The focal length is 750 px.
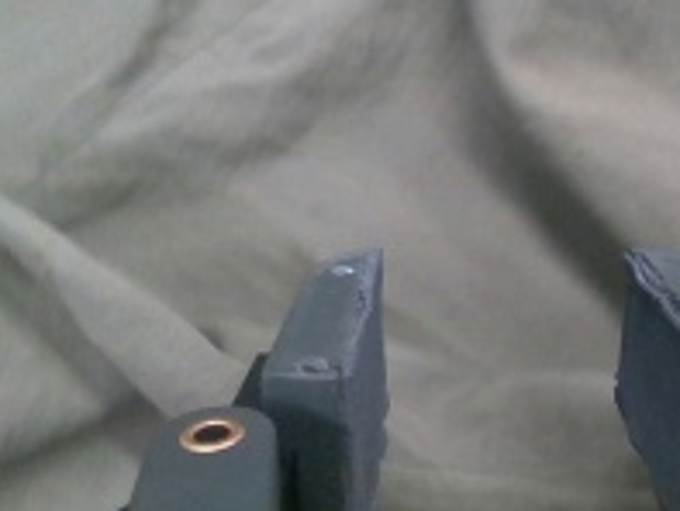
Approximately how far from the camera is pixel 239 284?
0.17m

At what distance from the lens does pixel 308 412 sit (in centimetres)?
7.5

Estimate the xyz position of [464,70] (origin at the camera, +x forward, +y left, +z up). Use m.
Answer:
(0.179, -0.030, 0.044)

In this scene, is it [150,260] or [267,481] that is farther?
[150,260]

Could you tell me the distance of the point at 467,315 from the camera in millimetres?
154

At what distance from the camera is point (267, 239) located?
0.17 meters

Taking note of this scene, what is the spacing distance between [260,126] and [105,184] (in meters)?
0.04

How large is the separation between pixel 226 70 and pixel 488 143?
6.7cm

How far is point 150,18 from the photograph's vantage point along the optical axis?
0.21 metres

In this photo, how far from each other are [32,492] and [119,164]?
73 millimetres

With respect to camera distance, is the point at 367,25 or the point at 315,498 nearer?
the point at 315,498

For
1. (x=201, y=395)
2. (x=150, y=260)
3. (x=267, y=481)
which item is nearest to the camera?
(x=267, y=481)

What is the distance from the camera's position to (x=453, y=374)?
14.9 cm

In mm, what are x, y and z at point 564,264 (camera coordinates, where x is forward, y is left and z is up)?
(154, -48, -2)

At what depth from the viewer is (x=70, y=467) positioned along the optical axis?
15.1 centimetres

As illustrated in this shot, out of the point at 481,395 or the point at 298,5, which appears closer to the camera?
the point at 481,395

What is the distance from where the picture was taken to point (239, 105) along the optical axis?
18.2 centimetres

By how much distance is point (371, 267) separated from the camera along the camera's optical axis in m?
0.10

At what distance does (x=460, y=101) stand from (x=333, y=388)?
0.12 meters

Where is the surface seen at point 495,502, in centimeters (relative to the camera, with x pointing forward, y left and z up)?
(11.5, -2.5, -3.9)

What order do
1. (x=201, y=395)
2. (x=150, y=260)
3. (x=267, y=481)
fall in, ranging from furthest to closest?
(x=150, y=260) > (x=201, y=395) > (x=267, y=481)

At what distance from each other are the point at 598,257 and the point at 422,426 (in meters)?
0.05

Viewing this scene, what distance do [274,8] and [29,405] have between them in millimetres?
112
